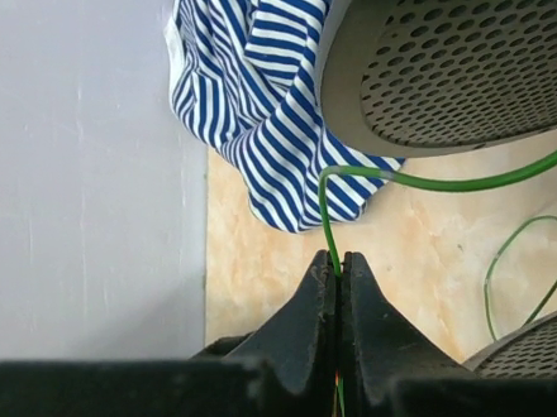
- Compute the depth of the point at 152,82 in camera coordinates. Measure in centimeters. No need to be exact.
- 46 centimeters
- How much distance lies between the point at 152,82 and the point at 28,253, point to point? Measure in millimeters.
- 163 millimeters
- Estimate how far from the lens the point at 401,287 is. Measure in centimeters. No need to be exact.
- 31 centimeters
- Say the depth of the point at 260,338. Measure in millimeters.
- 91 millimeters
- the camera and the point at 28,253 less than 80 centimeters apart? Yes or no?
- yes
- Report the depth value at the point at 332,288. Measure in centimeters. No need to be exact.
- 12 centimeters
